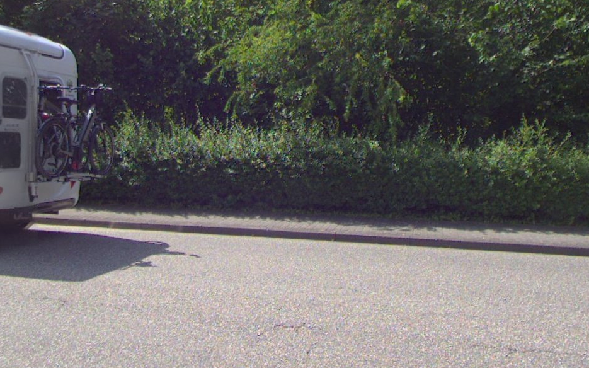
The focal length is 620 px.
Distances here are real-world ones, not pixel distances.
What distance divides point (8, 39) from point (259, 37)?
4913 mm

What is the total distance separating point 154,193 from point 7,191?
14.5 ft

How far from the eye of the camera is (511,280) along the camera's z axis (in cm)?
637

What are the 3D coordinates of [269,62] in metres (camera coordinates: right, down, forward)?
(-0.48, -2.16, 11.39)

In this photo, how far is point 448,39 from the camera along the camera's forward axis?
11940mm

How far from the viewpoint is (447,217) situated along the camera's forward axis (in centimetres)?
976

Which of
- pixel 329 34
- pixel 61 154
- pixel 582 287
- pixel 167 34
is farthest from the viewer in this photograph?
pixel 167 34

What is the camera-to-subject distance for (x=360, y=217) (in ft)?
32.0

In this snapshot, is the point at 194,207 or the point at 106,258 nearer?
the point at 106,258

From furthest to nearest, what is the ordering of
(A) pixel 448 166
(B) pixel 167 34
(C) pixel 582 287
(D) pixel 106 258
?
(B) pixel 167 34 → (A) pixel 448 166 → (D) pixel 106 258 → (C) pixel 582 287

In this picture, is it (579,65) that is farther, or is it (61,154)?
(579,65)

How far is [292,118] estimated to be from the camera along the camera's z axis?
1227cm

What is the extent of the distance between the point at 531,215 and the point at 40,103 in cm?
724

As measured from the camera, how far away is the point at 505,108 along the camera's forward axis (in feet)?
40.8

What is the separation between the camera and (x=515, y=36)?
37.4 ft

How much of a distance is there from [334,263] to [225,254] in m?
1.29

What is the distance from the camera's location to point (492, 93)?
40.7ft

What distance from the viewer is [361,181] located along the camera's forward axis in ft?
33.4

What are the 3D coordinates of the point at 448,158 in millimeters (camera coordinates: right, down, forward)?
(2334, -388, 9949)

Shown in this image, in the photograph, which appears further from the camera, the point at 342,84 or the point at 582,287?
the point at 342,84

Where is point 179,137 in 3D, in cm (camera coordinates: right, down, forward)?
(-207, -81, 1095)

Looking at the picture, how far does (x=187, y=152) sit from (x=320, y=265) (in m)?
4.74

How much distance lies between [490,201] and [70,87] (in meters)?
6.35
